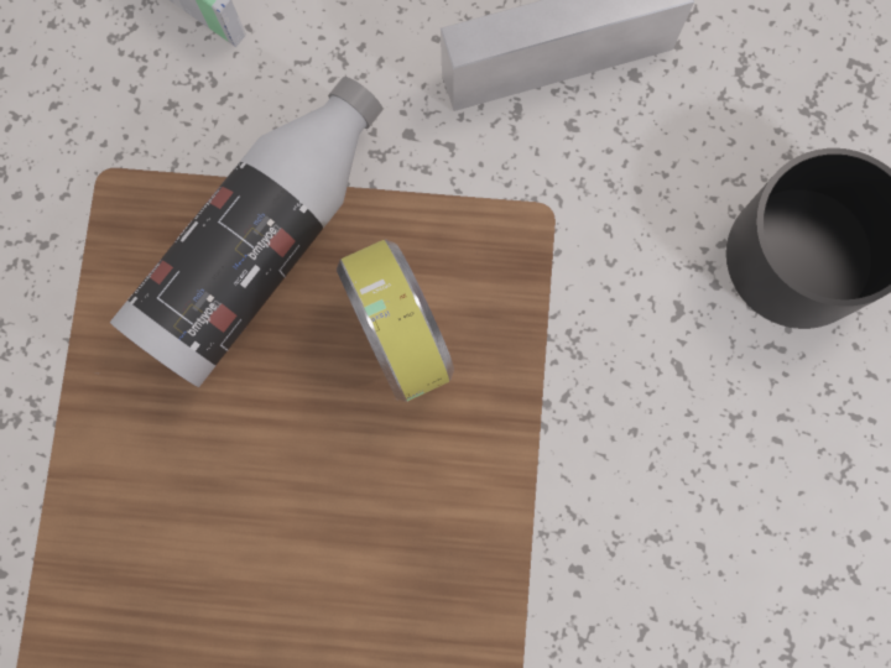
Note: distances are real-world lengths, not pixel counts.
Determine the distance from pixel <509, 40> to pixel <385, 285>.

0.162m.

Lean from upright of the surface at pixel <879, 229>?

0 degrees.

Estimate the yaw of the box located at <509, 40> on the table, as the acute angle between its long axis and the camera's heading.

77 degrees.

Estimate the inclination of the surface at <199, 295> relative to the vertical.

73 degrees.

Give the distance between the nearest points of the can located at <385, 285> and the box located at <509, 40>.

0.102m.

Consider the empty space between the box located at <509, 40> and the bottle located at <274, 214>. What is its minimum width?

0.042m.

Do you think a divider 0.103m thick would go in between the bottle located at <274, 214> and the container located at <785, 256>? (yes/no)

Yes.

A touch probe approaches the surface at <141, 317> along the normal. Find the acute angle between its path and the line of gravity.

18 degrees.

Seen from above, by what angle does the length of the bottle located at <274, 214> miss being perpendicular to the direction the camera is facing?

54 degrees.

